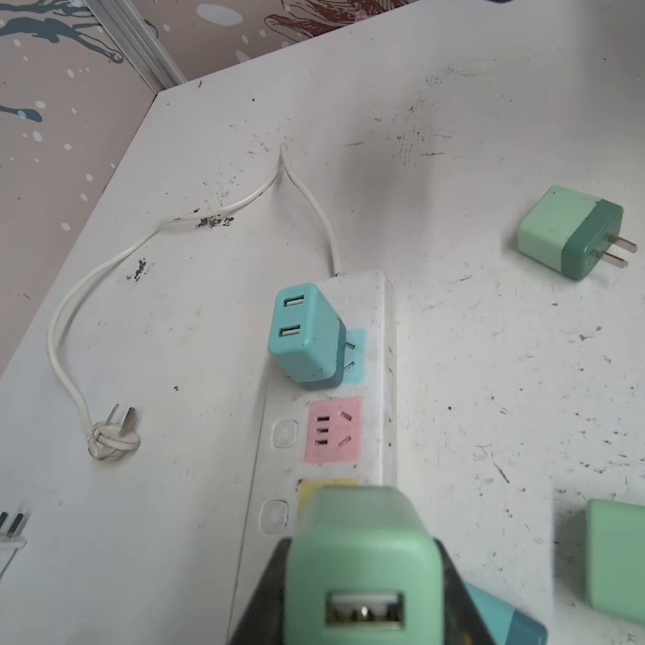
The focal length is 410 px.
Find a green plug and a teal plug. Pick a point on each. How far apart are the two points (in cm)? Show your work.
Green plug: at (363, 583), depth ≈ 6.4 cm
Teal plug: at (306, 337), depth ≈ 20.9 cm
Gap in the image plane ≈ 4.1 cm
Depth gap = 20.9 − 6.4 = 14.5 cm
Total distance = √(gap in the image plane² + depth gap²) = √(4.1² + 14.5²) = 15.1 cm
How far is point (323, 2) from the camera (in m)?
0.554
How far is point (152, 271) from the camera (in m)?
0.419
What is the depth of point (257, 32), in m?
0.600
